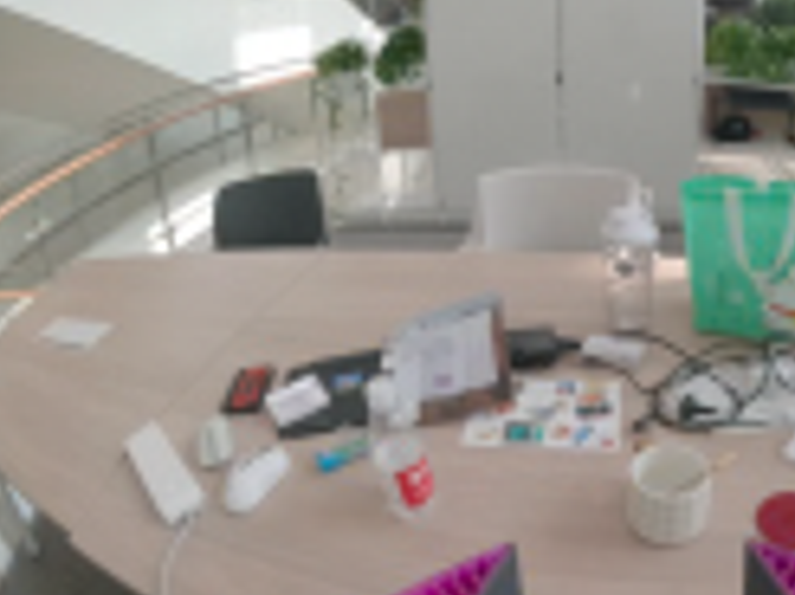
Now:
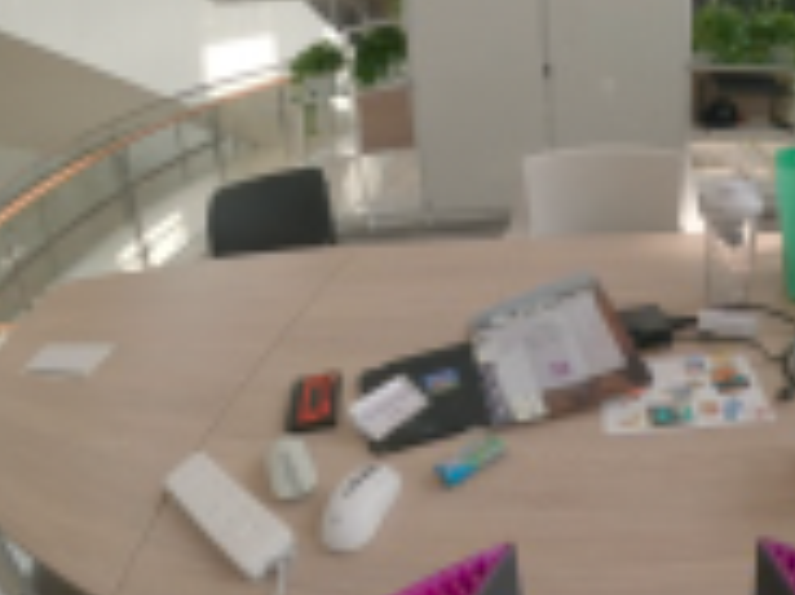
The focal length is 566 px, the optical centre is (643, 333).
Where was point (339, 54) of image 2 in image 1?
[362, 53]
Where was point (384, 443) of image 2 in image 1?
[288, 429]
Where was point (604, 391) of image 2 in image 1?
[472, 404]
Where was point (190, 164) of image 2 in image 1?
[226, 146]
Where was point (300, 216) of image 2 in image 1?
[294, 217]
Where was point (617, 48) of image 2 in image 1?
[629, 59]
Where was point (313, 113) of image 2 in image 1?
[337, 108]
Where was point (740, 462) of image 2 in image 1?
[566, 485]
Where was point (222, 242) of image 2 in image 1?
[226, 235]
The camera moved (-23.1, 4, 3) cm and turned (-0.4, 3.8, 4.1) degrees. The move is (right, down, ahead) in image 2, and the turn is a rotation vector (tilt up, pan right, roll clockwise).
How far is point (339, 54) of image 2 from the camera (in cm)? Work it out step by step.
In image 1: (362, 53)
Lens distortion: too large to triangulate
Depth ≈ 261.8 cm
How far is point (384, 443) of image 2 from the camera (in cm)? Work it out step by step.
In image 1: (288, 429)
Lens distortion: too large to triangulate
Depth ≈ 61.2 cm
